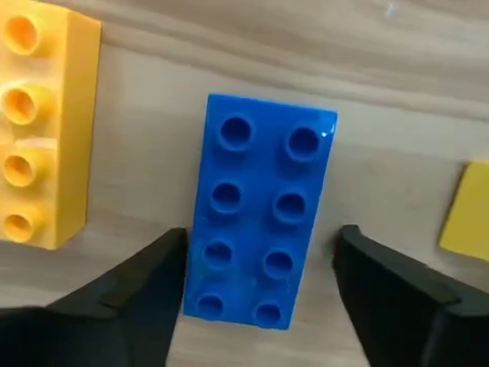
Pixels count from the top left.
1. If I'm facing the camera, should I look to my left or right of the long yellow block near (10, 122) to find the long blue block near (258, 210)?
Left
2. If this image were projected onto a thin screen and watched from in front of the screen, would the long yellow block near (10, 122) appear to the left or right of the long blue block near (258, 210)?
Left
